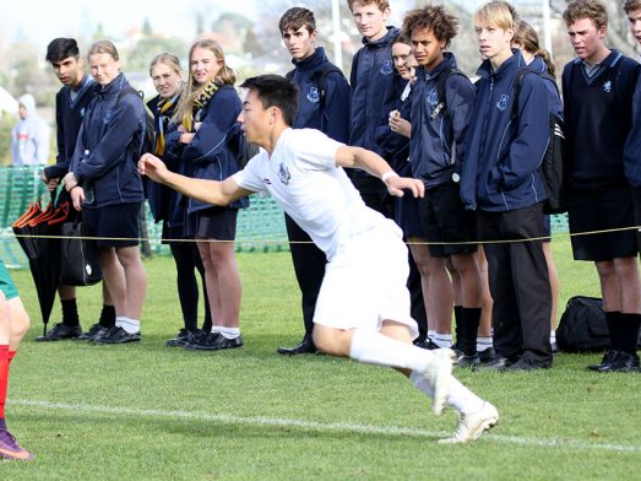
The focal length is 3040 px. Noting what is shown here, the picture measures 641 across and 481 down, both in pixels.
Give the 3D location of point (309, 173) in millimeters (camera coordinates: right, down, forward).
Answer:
(-57, -342, 15578)

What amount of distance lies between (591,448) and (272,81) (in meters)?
2.99

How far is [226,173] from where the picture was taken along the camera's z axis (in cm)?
2414

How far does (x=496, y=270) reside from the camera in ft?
66.5

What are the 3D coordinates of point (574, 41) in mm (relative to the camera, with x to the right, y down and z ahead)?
(1673, -1314, 20049)

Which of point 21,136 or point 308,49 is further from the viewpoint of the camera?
point 21,136

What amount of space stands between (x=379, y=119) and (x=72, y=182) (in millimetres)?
4011

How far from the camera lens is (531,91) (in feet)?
64.1

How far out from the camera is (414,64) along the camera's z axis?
2167 centimetres

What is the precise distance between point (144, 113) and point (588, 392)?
8591 millimetres

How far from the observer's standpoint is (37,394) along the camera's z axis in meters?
19.9

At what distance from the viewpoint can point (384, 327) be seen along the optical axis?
1583 centimetres

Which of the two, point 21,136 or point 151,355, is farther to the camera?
point 21,136

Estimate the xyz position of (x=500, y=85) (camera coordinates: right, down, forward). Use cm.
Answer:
(118, -101, 1983)

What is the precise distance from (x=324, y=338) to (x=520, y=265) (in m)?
4.80

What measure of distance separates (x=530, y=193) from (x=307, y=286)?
14.6 ft

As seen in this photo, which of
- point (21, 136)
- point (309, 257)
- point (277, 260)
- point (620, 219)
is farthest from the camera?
point (21, 136)

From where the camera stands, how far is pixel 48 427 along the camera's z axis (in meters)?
17.0

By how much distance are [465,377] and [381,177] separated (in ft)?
17.2

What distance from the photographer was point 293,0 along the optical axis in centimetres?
7350

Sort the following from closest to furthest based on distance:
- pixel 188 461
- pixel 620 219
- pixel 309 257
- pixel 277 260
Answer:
1. pixel 188 461
2. pixel 620 219
3. pixel 309 257
4. pixel 277 260

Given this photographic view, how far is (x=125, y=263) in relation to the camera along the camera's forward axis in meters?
25.8

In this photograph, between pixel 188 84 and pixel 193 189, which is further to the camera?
pixel 188 84
